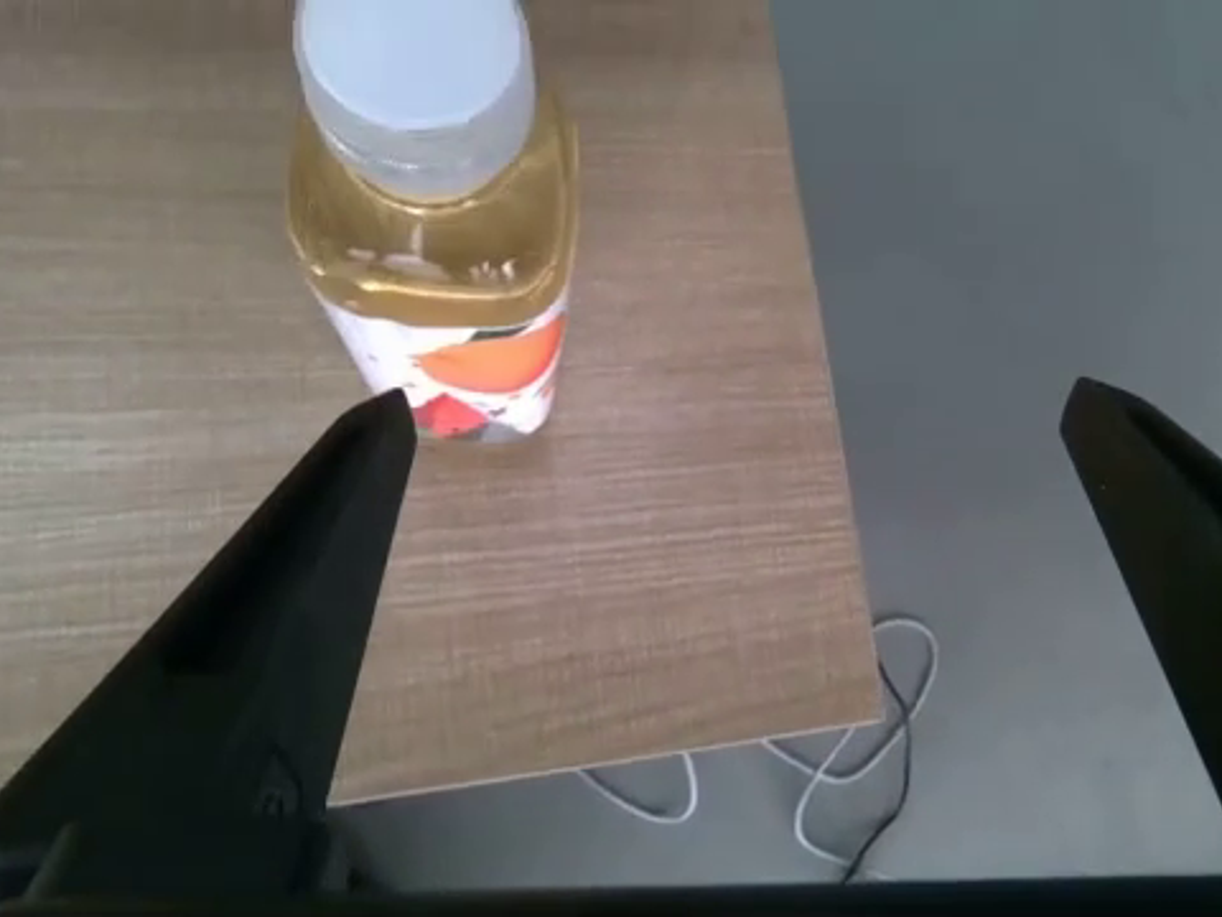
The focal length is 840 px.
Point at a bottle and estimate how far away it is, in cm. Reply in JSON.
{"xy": [431, 174], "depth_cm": 14.8}
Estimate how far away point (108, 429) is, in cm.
27.9
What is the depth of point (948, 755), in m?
1.045
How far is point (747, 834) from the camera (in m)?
0.990
